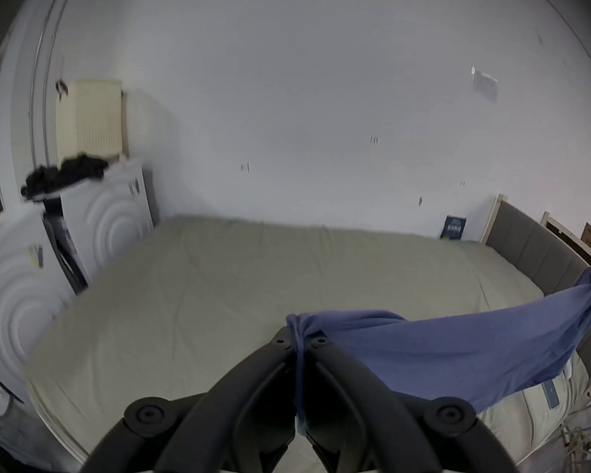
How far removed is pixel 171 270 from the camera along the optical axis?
0.679m

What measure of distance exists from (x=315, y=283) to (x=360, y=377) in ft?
2.096

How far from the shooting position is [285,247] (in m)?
0.877

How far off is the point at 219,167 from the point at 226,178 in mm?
73

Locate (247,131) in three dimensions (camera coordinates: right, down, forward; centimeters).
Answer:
(-24.0, -52.2, 95.9)

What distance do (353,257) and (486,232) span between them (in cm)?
106.1

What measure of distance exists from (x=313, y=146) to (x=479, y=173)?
3.345 ft

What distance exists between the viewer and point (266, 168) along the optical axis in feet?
3.418

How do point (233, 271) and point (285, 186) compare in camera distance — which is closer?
point (233, 271)

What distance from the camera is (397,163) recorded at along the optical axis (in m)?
0.968

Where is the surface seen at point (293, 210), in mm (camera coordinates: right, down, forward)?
(-13, -143, 1135)

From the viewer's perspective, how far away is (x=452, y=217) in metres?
1.067

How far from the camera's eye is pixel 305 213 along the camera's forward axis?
3.738 feet

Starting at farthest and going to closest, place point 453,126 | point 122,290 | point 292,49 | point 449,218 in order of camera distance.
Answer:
point 449,218, point 453,126, point 292,49, point 122,290

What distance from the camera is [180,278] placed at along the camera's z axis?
2.124ft

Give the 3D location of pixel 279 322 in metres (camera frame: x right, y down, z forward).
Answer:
(-0.044, 0.230, 0.539)

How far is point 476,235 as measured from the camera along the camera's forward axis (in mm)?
1099

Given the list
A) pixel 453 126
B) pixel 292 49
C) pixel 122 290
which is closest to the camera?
pixel 122 290

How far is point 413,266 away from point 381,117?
71.5 cm

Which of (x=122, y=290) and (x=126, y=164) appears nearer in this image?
(x=122, y=290)

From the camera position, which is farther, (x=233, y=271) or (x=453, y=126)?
(x=453, y=126)

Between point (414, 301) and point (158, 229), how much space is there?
3.790 ft

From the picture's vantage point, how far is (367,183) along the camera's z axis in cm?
103.6
